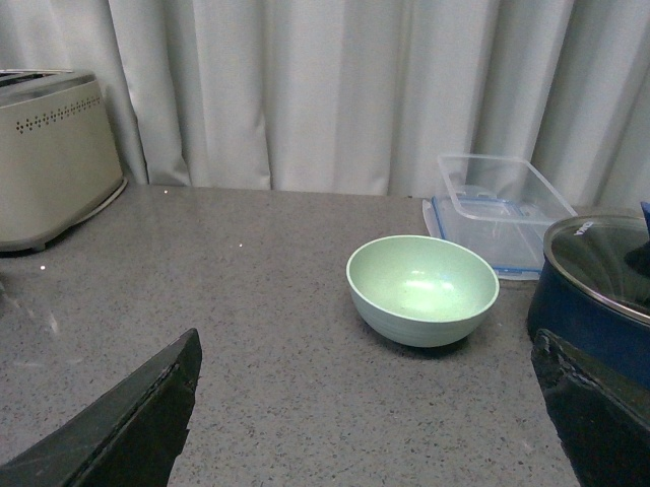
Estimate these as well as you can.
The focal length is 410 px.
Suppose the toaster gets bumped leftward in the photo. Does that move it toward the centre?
no
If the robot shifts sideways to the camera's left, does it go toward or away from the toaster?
toward
